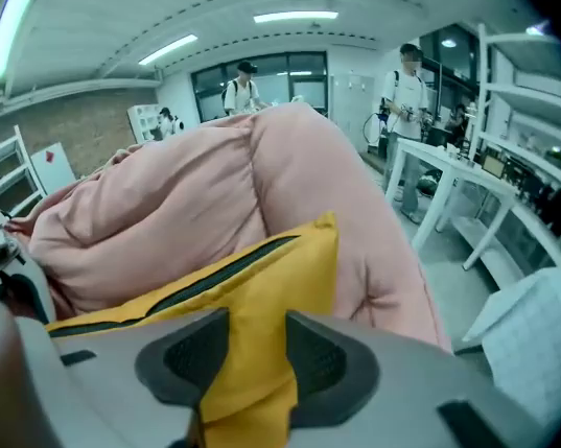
So is the spot at 331,116 further from the camera than 560 centimetres, would you say? Return a boolean.
=> False
closer one? the pink bulk near 194,194 / the spot at 267,160
=> The pink bulk near 194,194.
Compare the depth of the spot at 375,169 and the spot at 387,206; which is closer to the camera?
=> The spot at 387,206.
need distance the spot at 314,123 to the spot at 216,241
Round it. Write numbers in words.
=> Twenty-one centimetres.
Guess how far the spot at 216,241 is from the lens. Round it. Write numbers in words.
=> Nineteen centimetres.
